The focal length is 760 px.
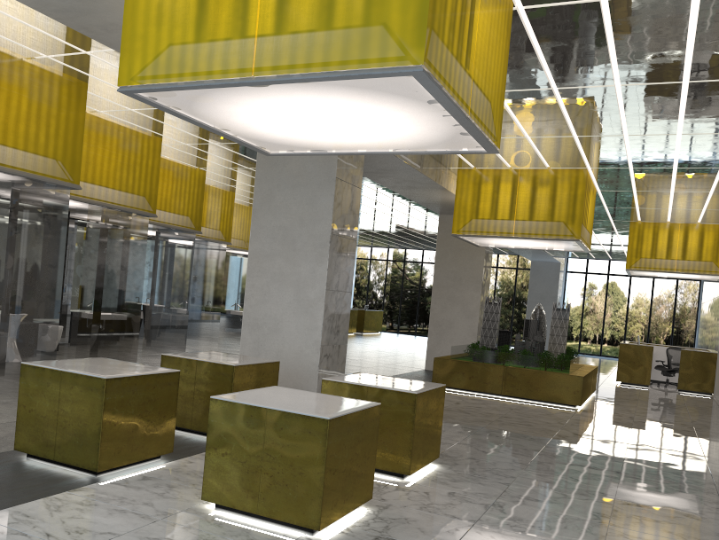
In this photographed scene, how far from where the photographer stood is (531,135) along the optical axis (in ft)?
54.6

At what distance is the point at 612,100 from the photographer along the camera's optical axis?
13758mm

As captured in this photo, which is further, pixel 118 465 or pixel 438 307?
pixel 438 307

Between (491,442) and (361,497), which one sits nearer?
(361,497)

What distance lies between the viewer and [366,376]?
11.2 metres

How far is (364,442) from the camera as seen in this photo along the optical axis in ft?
26.4

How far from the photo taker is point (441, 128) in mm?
8437

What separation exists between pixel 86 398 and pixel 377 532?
11.1ft

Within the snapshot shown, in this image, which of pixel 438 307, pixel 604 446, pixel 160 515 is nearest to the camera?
pixel 160 515

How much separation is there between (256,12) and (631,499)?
7809 mm

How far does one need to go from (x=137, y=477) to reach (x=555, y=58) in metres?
8.17

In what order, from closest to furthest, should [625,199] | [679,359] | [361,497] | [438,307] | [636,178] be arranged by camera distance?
[361,497] → [636,178] → [625,199] → [438,307] → [679,359]

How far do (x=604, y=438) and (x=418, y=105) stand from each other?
1040 centimetres

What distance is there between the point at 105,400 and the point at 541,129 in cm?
1107

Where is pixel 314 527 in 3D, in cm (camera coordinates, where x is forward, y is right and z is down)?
(700, -43, 238)

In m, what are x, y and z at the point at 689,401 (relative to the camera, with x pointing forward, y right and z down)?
(25.96, 9.93, 4.10)

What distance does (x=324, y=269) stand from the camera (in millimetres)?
13672

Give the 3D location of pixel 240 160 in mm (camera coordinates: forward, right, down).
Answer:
(21790, -3415, -3161)

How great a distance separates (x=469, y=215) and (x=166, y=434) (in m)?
13.3

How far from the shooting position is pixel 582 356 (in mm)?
23862

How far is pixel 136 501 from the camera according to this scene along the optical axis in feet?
24.1

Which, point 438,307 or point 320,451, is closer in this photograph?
point 320,451

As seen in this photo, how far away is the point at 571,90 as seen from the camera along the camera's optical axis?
13.3 m
